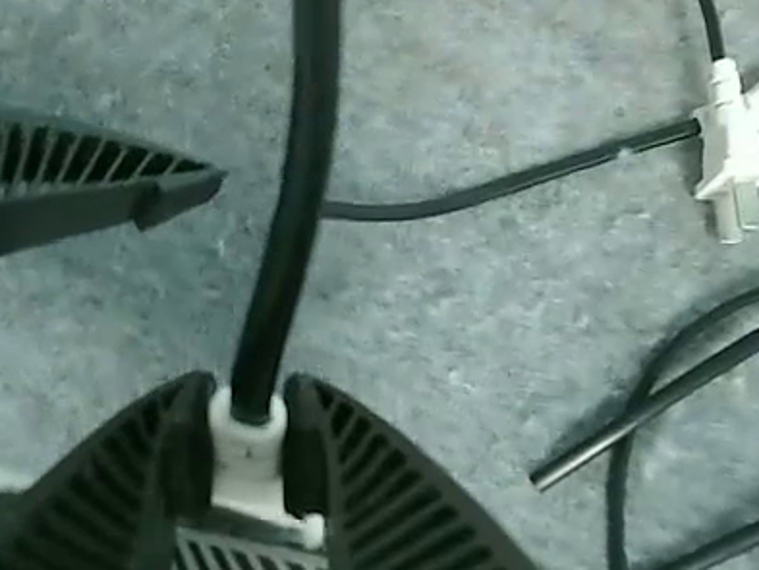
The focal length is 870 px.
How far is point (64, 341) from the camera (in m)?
0.256
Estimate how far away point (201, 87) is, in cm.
28.3
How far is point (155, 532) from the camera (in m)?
0.099
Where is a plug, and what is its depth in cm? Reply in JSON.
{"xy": [740, 169], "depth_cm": 24.2}
